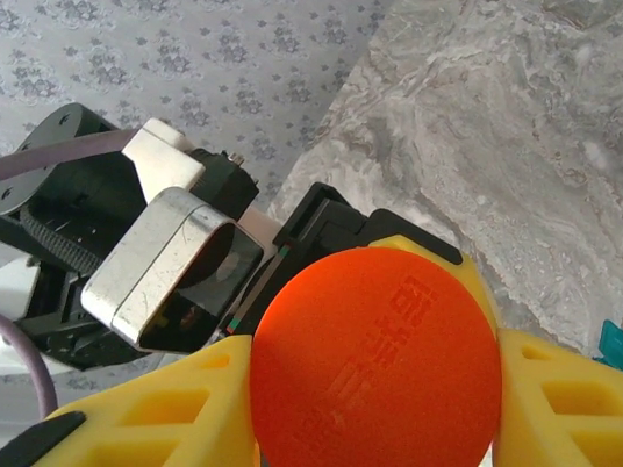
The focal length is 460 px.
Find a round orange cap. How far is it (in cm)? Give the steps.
Position in the image: (374, 359)
Endpoints: (251, 357), (499, 357)
Apparent span = 499 - 251 = 248 px
Physical span ≈ 4.4 cm
Distance from the camera = focal length · physical span / apparent span = 460 · 4.4 / 248 = 8.2 cm
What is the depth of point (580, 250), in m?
0.372
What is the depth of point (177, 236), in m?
0.125
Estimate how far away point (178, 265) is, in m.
0.122
